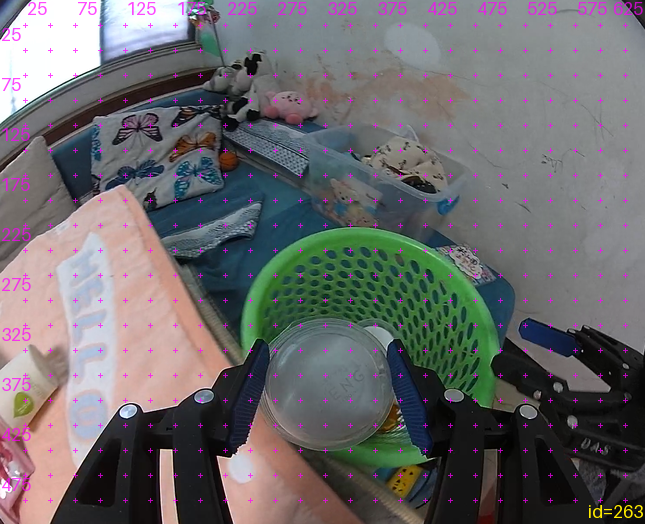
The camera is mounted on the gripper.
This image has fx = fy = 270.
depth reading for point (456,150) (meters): 0.71
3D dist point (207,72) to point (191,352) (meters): 1.60
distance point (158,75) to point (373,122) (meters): 1.50
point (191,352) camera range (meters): 0.21
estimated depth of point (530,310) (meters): 0.72
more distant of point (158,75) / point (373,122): point (158,75)
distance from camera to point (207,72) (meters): 1.15
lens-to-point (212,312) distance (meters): 0.25
